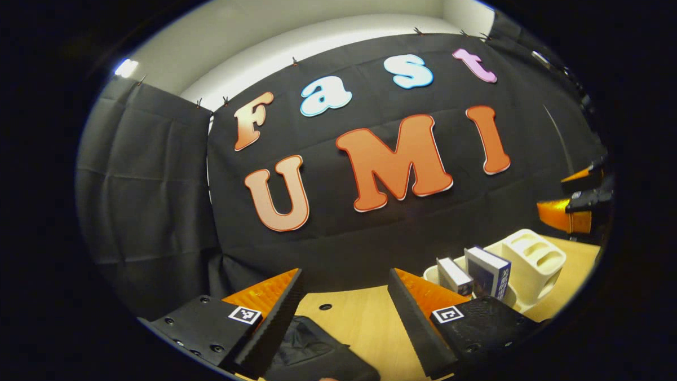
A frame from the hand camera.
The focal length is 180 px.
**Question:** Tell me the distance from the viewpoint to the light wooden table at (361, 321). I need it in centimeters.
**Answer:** I'd estimate 45.3 cm.

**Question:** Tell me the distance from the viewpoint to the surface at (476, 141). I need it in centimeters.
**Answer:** I'd estimate 50.6 cm.

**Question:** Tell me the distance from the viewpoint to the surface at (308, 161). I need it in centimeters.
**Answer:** I'd estimate 70.3 cm.

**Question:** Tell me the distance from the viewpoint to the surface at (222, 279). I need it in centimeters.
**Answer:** I'd estimate 76.0 cm.

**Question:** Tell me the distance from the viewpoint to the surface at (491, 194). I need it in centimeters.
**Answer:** I'd estimate 51.1 cm.

